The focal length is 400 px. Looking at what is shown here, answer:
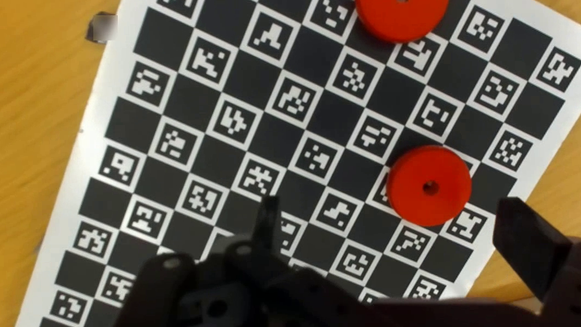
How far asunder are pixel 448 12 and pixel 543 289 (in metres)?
0.112

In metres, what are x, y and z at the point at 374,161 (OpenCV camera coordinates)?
(0.039, -0.001, 0.182)

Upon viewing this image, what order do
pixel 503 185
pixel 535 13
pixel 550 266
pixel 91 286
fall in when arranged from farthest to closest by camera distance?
1. pixel 91 286
2. pixel 503 185
3. pixel 535 13
4. pixel 550 266

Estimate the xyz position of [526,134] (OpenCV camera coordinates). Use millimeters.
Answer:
(107, -13, 176)

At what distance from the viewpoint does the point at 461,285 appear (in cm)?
19.8

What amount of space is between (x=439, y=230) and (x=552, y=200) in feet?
0.191

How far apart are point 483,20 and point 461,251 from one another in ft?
0.354

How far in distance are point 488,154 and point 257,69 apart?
0.111 m

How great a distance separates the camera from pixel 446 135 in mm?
177

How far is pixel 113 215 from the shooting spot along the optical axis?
19.3 cm

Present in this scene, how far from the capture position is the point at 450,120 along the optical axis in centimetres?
17.5

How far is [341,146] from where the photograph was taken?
18.0cm

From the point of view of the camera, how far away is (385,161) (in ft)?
0.595

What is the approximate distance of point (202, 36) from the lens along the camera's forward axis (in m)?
0.169

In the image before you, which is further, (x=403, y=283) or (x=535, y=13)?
(x=403, y=283)

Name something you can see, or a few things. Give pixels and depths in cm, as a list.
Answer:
- checkered board (306, 120): 17.8 cm

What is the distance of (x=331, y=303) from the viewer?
0.086m

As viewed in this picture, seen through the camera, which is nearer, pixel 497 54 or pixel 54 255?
pixel 497 54
